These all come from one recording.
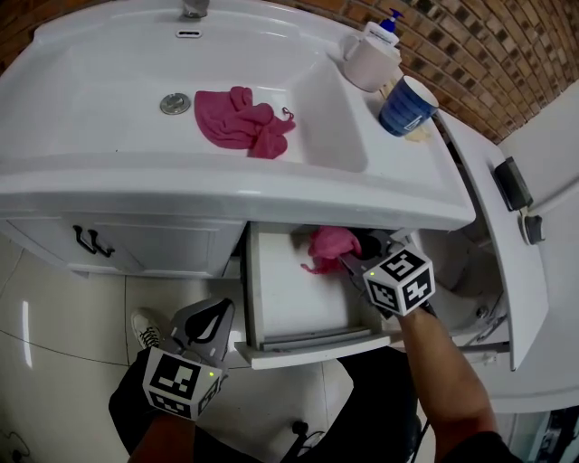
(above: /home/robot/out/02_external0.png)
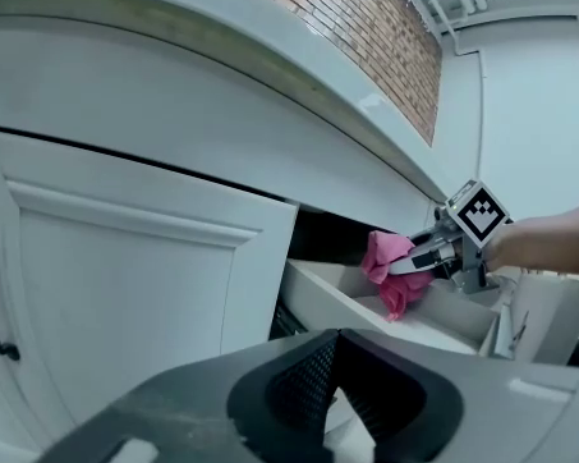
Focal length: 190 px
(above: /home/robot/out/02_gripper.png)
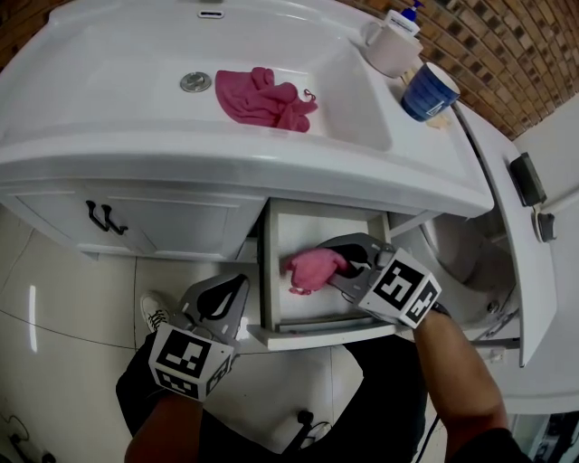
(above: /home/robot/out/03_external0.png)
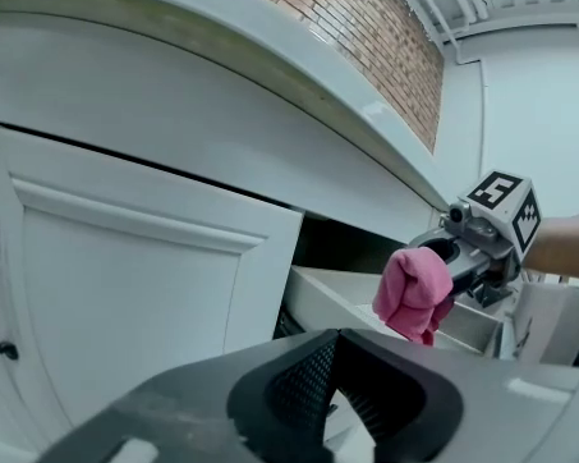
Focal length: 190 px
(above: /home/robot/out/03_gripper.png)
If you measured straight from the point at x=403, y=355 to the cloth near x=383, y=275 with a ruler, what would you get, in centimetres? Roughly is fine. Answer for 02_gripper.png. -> 19
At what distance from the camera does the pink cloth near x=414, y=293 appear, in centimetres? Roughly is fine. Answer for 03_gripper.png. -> 13
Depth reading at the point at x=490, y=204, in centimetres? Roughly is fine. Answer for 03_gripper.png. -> 13
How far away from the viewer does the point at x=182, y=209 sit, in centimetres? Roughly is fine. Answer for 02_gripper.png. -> 14
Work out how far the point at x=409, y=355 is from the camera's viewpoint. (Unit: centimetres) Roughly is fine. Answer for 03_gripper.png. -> 6
